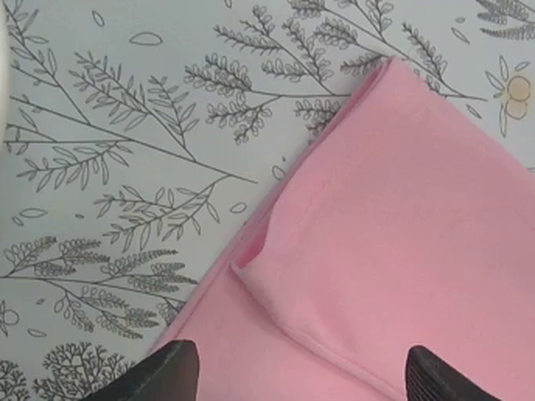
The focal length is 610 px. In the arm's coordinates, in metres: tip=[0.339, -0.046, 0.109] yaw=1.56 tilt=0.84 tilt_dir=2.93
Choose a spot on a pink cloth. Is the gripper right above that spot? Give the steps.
Pink cloth: at (409, 233)
Spot straight below the gripper: (247, 317)
Offset right in the image ≈ 0.066 m
Offset up in the image ≈ 0.033 m
Image right, in the arm's axes = (cos(yaw), sin(yaw)) = (cos(1.56), sin(1.56)) = (0.011, 1.000)
Image up, in the arm's axes = (-sin(yaw), cos(yaw)) = (-1.000, 0.011)
Move = offset right × image right + offset up × image up = 0.066 × (0.011, 1.000) + 0.033 × (-1.000, 0.011) = (-0.032, 0.066) m
Goal = tip + move = (0.339, -0.046) + (-0.032, 0.066) = (0.307, 0.020) m
Distance to move = √((-0.032)² + 0.066²) = 0.073 m
Lined up (within 0.02 m)? 0.073 ≥ 0.02, so no
